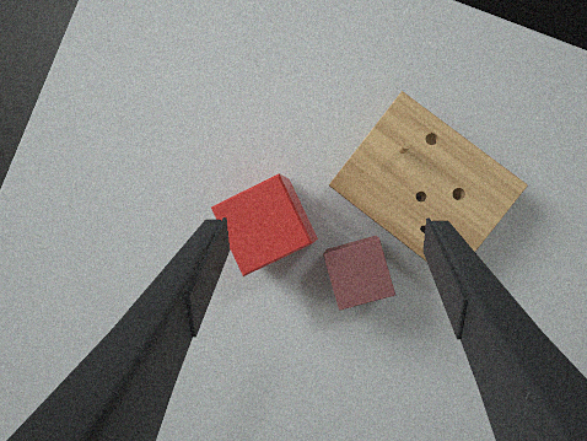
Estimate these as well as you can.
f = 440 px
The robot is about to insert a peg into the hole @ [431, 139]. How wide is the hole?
about 0.7 cm

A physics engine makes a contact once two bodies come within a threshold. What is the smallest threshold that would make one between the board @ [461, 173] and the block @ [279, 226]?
about 2.1 cm

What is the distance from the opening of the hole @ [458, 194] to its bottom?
about 0.9 cm

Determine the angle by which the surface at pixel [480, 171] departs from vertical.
about 90 degrees

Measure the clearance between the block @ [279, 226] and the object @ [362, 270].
about 0.8 cm

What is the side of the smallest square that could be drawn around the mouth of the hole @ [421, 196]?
about 0.6 cm

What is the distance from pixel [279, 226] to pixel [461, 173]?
about 10.8 cm

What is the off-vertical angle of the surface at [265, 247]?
about 90 degrees

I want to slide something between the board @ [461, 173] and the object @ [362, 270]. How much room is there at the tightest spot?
about 0.6 cm

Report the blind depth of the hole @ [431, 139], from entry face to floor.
about 0.6 cm

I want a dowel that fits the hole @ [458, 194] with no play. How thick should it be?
about 0.7 cm

